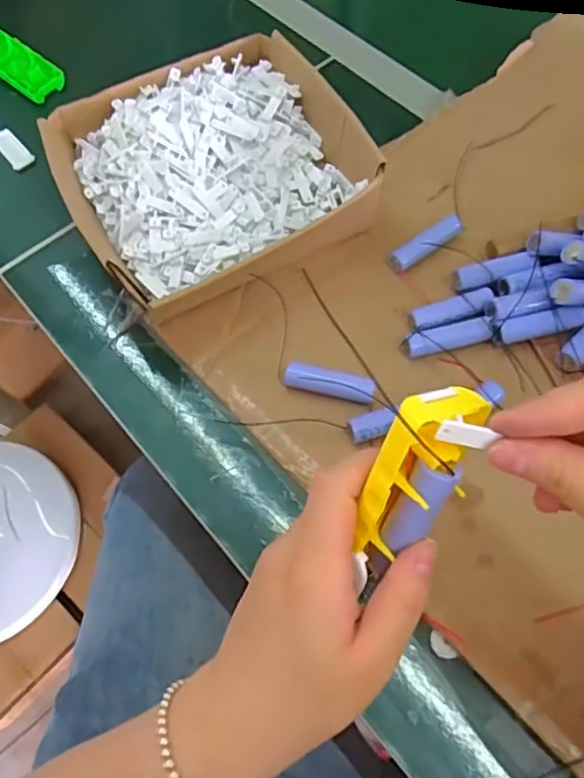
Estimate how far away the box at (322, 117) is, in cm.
51.3
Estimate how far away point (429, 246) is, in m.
0.484
